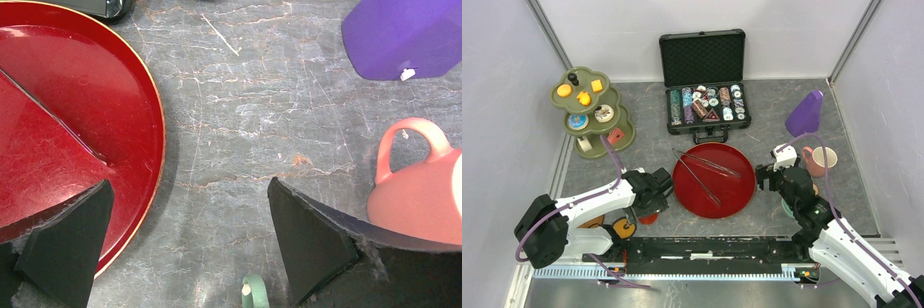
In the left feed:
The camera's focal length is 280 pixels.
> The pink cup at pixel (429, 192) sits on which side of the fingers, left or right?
Right
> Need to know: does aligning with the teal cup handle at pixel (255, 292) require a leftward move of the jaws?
No
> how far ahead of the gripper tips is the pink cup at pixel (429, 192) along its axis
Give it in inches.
0.8 inches
